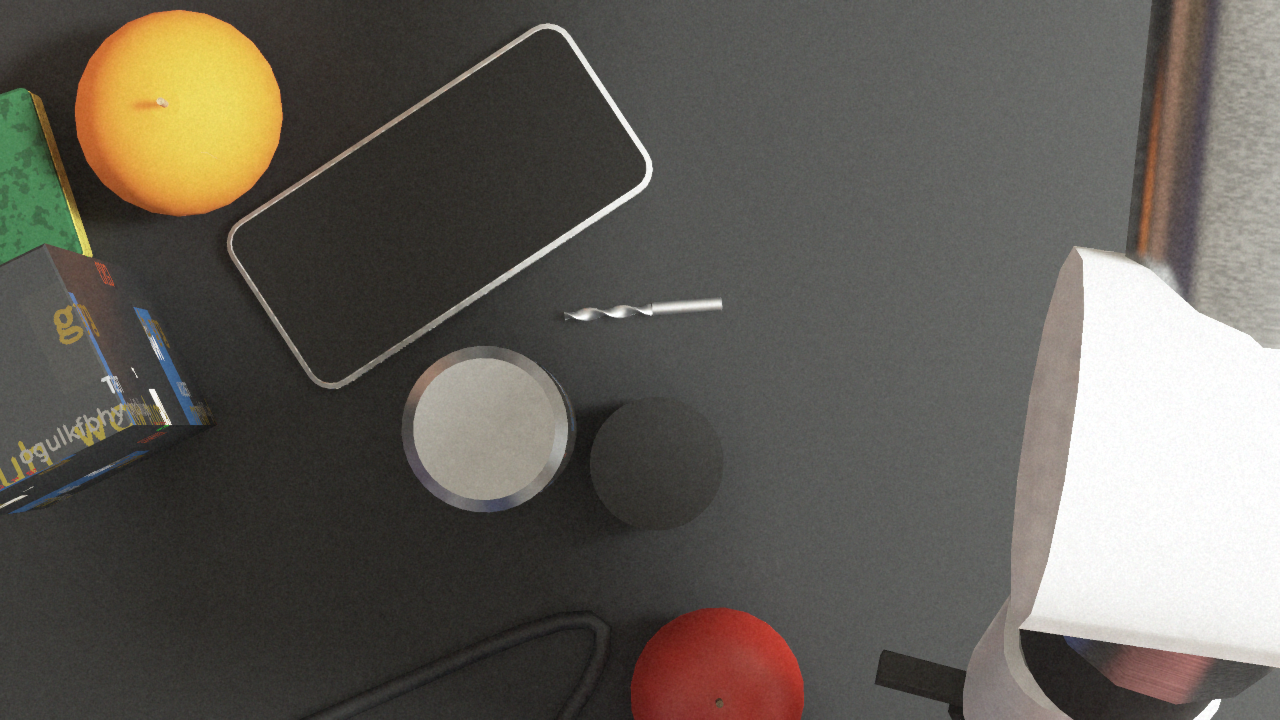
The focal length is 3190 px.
Find the distance between pixel (271,129) and the camera. (Unit: inches) Close to 43.4 inches.
Would the can seen at (488,428) be more than 60 inches from the camera in this shot? True or false? False.
Range to the phone seen at (439,206) (inches)? Approximately 44.7 inches.
